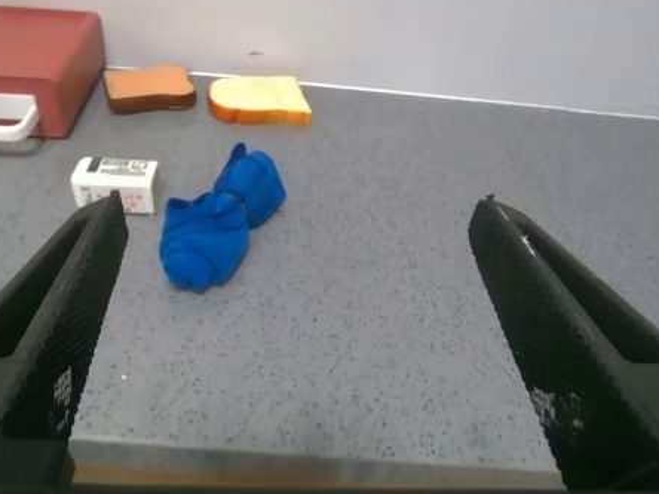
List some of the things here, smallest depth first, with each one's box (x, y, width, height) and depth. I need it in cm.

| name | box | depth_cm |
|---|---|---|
| blue cloth | [160, 193, 89, 99] | 39.9 |
| blue cloth | [214, 142, 72, 86] | 45.9 |
| white eraser | [71, 157, 86, 57] | 46.2 |
| toy bread slice | [104, 67, 92, 47] | 63.3 |
| toy bread slice | [209, 76, 103, 50] | 64.1 |

